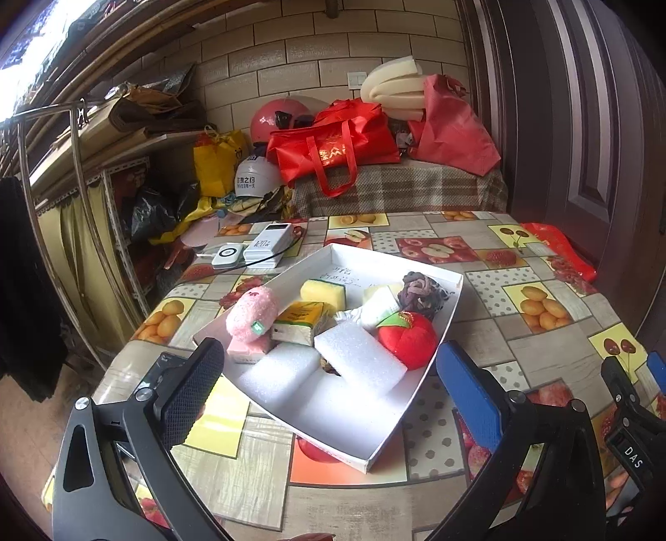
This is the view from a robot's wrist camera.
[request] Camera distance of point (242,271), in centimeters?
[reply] That's 49.7 cm.
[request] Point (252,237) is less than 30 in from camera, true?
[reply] yep
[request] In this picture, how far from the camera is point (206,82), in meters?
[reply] 0.858 m or so.
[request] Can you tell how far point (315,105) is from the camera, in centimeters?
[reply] Approximately 82.3 cm.
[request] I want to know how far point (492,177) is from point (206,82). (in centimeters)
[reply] I'd say 126.7 cm.
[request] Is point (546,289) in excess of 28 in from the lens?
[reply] nope
